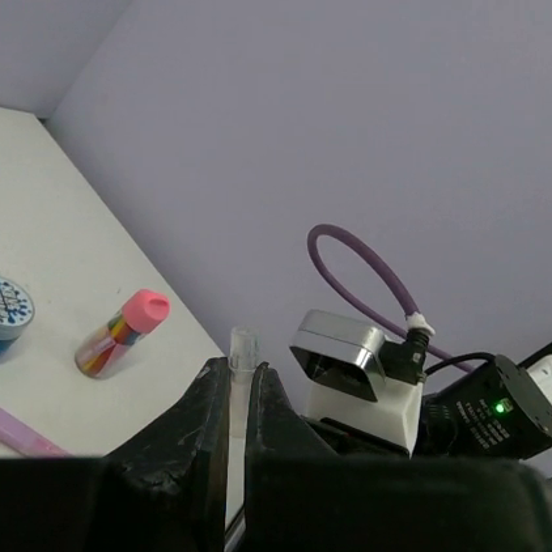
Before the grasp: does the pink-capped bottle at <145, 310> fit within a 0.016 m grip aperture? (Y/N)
N.
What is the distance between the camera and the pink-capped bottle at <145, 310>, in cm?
53.7
